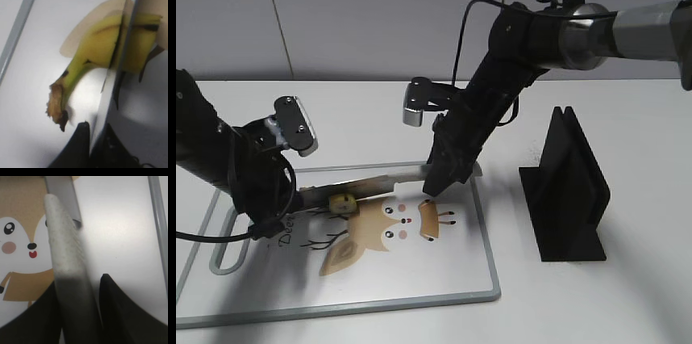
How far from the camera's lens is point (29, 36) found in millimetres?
151

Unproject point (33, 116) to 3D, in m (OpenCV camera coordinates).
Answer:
(-0.036, 0.023, 0.150)

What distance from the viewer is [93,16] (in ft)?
0.466

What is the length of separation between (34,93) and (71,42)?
0.145ft

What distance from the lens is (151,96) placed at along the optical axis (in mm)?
135

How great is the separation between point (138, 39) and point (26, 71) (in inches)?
3.15

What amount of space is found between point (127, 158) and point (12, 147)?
10.0 centimetres

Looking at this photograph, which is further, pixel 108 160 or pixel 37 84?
pixel 37 84

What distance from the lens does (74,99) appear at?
0.144 metres

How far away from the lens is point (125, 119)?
5.42 inches

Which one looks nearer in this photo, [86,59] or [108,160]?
[108,160]

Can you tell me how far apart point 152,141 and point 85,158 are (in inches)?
2.61

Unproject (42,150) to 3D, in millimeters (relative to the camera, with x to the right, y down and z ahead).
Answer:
(-29, 46, 149)

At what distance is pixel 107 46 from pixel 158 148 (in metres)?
0.072

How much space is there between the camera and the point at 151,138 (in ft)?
0.442

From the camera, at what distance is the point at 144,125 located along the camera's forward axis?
136 mm

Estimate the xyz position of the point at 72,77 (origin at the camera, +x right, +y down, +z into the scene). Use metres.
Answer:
(-0.007, -0.005, 0.141)

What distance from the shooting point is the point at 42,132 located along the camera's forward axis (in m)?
0.149

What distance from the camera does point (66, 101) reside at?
0.145 meters

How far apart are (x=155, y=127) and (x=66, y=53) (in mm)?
77
